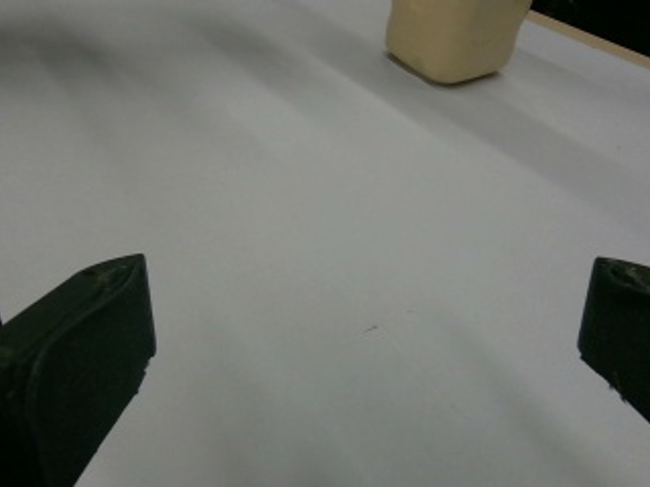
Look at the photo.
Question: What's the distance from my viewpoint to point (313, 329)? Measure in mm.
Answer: Roughly 177 millimeters.

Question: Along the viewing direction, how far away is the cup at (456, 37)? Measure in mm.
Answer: Around 306 millimeters.

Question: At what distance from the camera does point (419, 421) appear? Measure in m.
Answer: 0.153 meters.

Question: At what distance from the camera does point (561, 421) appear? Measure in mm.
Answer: Maybe 156 millimeters.

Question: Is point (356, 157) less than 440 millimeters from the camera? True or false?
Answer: True.

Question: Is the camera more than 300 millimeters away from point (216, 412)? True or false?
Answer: False.

